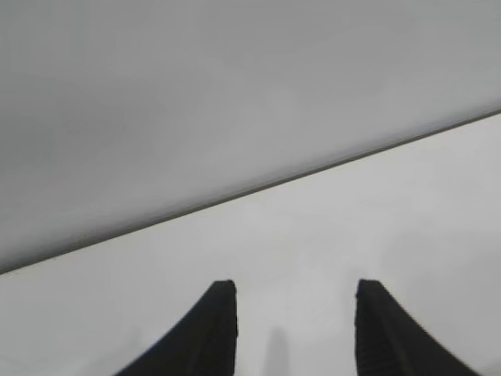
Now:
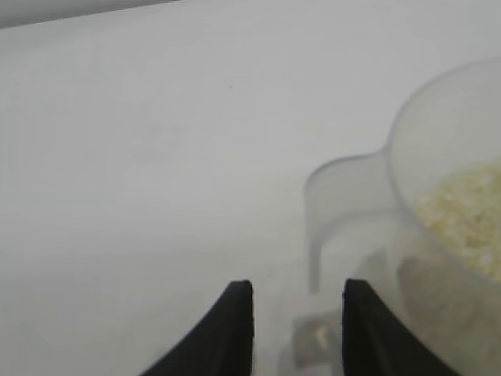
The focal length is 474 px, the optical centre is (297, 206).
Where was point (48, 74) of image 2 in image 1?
out of view
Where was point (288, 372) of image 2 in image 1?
out of view
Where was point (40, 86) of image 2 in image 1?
out of view
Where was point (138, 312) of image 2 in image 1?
out of view
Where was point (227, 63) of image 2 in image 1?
out of view
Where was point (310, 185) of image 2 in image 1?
out of view
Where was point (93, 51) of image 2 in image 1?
out of view
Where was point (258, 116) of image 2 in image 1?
out of view
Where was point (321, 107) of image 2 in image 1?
out of view
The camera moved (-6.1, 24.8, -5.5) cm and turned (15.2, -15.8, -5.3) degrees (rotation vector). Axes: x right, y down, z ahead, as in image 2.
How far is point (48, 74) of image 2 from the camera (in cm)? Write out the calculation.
In image 1: out of view, so can't triangulate
Estimated depth: about 29.3 cm
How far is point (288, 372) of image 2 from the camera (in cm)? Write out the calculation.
In image 1: out of view, so can't triangulate
Estimated depth: about 15.6 cm
